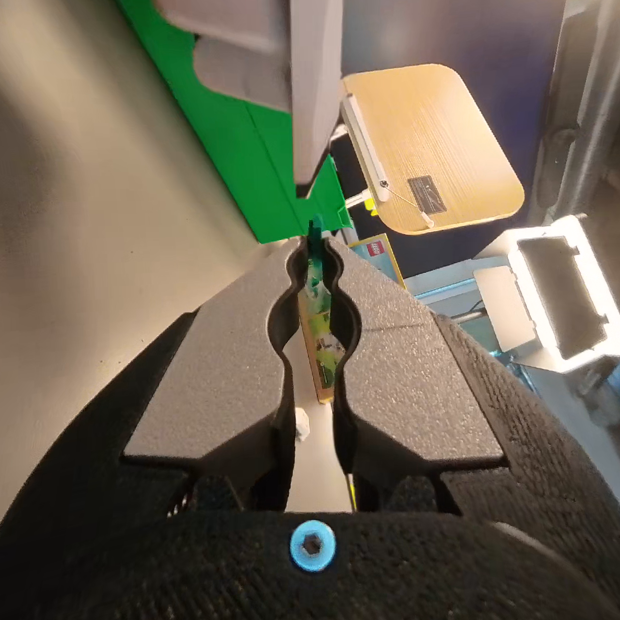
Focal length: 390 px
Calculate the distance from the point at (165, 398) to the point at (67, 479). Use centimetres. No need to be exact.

Approx. 2 cm

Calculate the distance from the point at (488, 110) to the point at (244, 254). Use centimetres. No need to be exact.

Approx. 171 cm

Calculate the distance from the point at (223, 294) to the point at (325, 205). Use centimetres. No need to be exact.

Approx. 30 cm

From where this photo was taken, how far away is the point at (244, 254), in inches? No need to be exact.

Approx. 14 in

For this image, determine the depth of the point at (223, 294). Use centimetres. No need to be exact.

Approx. 10 cm

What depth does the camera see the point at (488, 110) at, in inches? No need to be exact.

Approx. 63 in

